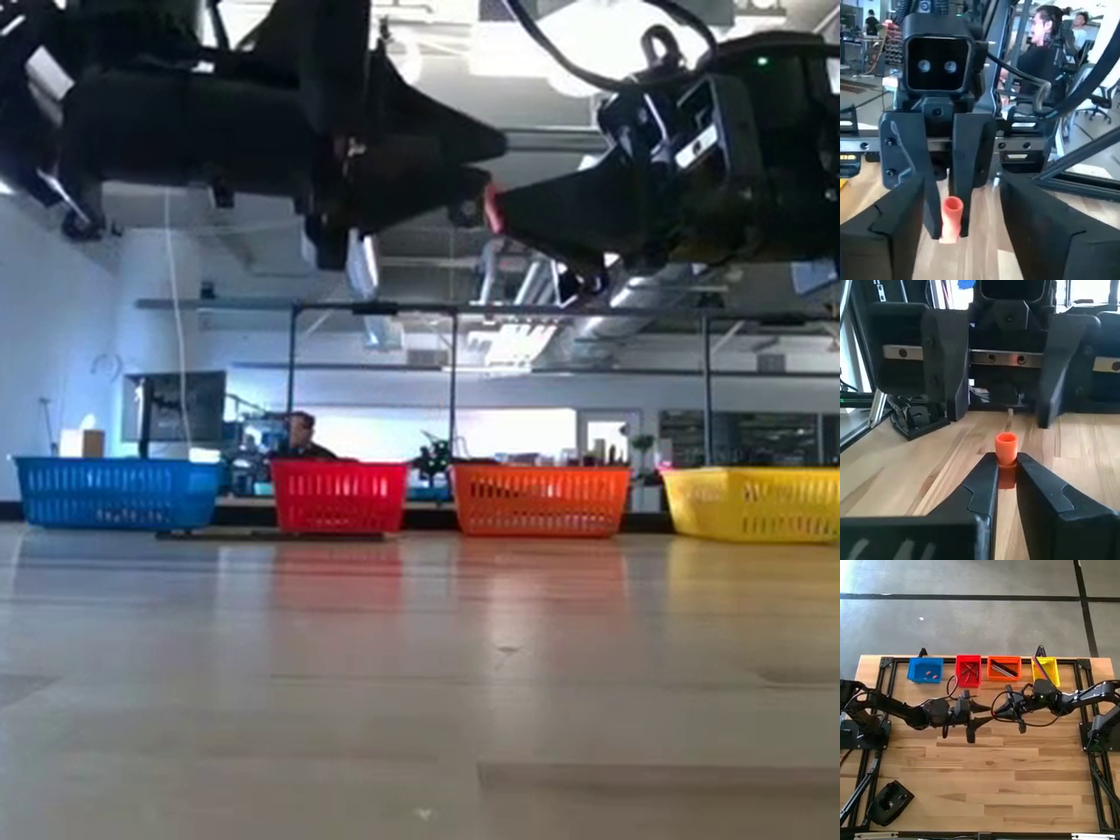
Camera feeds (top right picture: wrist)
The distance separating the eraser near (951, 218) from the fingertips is 2.3 cm.
